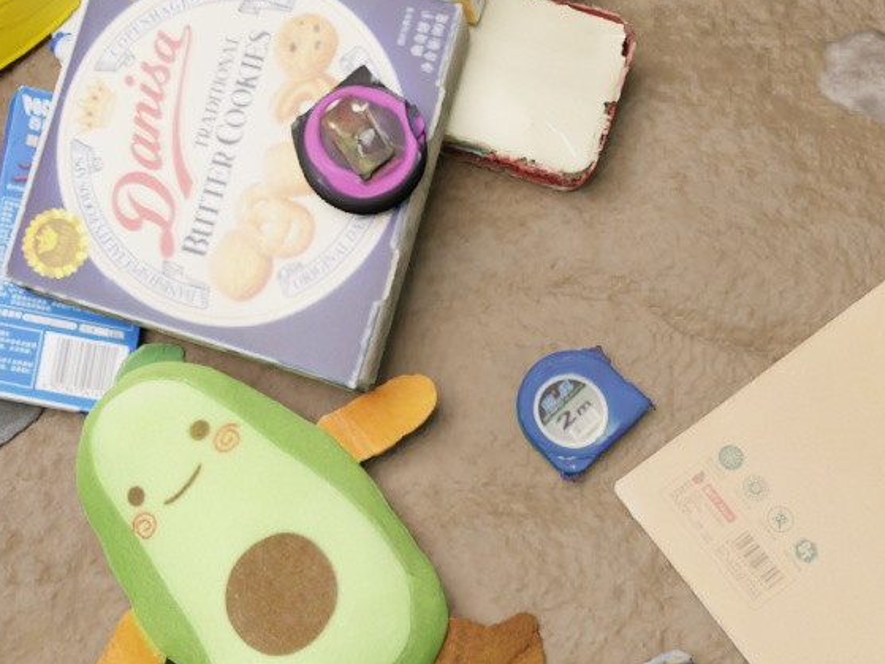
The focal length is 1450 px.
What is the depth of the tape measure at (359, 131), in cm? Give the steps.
Edge pixels: (322, 97), (407, 199)
True span ≈ 5.8 cm
Span in pixels = √((407 − 322)² + (199 − 97)²) = 133 px
Depth = focal length × true span / span in pixels = 1450 × 5.8 / 133 = 63.2 cm
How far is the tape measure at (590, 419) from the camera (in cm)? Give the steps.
Edge pixels: (532, 444), (613, 366)
True span ≈ 5.5 cm
Span in pixels = √((613 − 532)² + (444 − 366)²) = 112 px
Depth = focal length × true span / span in pixels = 1450 × 5.5 / 112 = 71.2 cm
